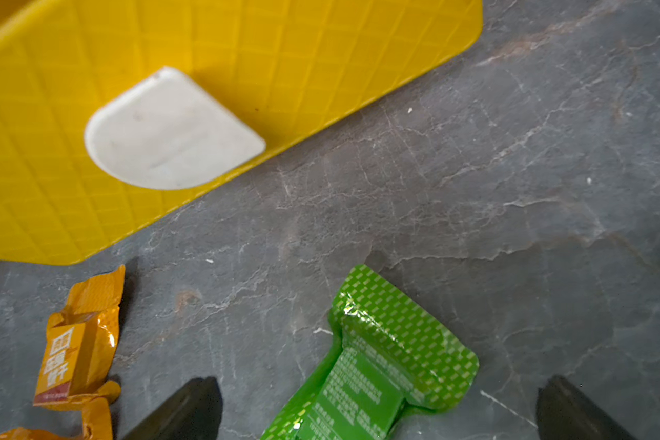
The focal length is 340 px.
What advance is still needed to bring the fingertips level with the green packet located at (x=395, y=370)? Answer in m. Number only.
0.041
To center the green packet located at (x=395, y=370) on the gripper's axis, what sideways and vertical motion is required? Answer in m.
right by 0.007, then down by 0.041
